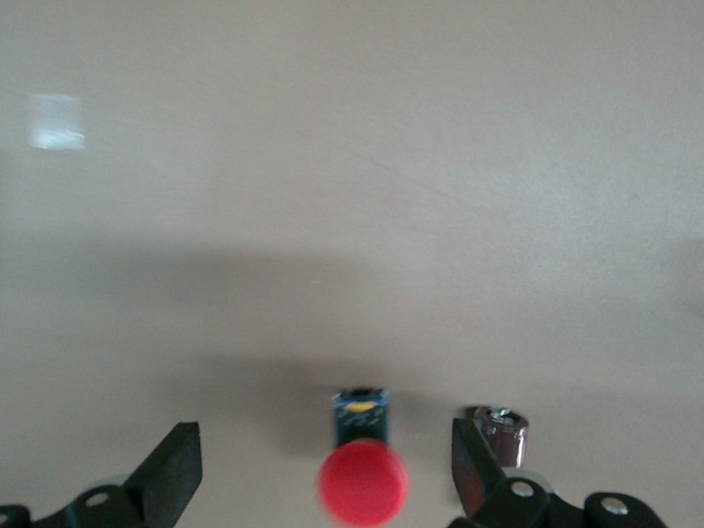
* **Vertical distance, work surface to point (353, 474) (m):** 0.061
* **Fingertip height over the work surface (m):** 0.087
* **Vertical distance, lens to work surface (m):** 0.244
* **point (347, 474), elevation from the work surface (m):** 0.061
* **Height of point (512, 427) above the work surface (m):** 0.017
